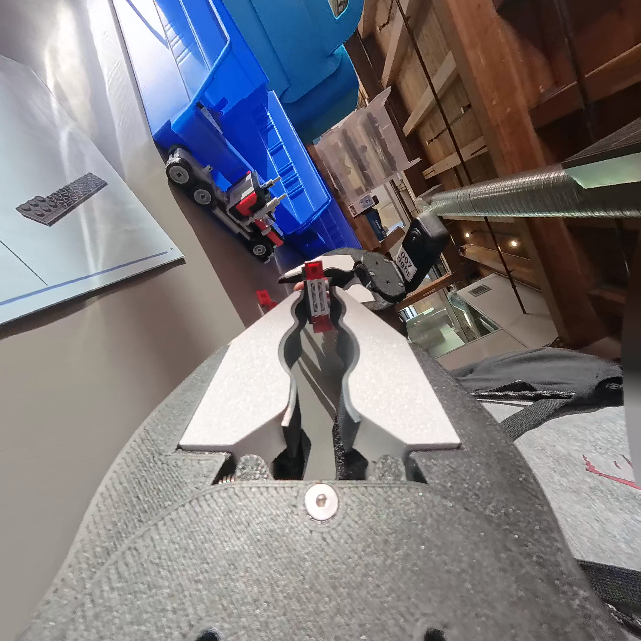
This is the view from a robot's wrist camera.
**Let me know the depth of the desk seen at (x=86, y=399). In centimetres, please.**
10.3 centimetres

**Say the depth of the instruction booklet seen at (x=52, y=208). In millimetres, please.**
127 millimetres

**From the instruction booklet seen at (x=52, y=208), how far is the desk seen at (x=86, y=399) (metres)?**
0.094 metres

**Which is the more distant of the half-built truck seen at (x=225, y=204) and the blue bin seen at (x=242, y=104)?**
the blue bin

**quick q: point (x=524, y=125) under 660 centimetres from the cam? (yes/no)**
yes

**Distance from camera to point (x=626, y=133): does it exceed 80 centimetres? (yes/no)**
yes

